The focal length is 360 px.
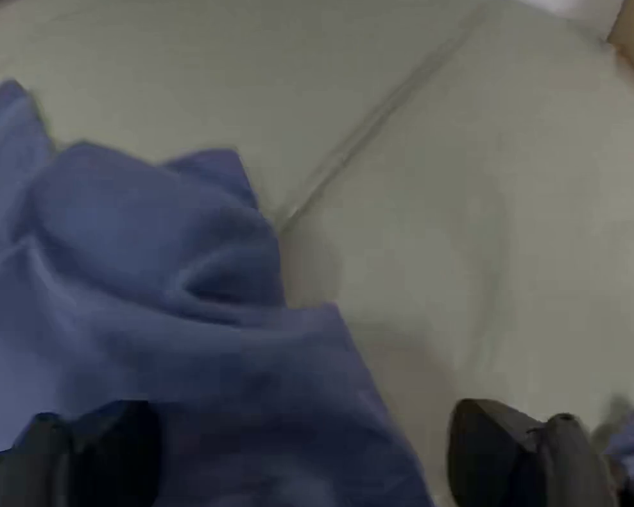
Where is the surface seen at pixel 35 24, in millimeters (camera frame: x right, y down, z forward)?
(-403, -332, 350)

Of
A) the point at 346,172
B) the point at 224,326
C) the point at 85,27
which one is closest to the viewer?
the point at 224,326

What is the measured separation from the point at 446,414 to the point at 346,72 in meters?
0.238

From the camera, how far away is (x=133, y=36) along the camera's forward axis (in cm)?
29.0

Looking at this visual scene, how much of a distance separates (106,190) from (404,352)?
0.189 metres

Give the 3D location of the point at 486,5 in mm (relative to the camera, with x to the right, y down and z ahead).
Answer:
(276, -395, 457)

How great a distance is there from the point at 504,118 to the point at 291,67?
0.543 feet

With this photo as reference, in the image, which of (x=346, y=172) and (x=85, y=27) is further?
(x=85, y=27)

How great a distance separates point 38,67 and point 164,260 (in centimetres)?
28.4

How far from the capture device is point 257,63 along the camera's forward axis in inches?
9.99

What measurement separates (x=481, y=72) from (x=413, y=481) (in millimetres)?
320

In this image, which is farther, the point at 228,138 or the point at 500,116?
the point at 500,116

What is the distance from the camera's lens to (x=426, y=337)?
136 mm

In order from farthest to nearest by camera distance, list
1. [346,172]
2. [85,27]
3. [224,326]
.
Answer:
[85,27], [346,172], [224,326]

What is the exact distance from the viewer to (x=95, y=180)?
0.656 ft

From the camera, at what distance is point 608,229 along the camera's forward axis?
0.183 m

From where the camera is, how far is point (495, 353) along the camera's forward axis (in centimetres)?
13.4

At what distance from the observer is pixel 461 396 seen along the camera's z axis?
0.401 feet

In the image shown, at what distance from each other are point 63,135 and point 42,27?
1.103 ft

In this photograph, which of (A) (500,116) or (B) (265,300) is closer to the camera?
(B) (265,300)

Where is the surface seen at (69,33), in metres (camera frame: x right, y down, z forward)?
(-0.288, -0.259, 0.310)

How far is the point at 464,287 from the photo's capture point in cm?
15.1

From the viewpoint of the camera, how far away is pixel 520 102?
260 millimetres
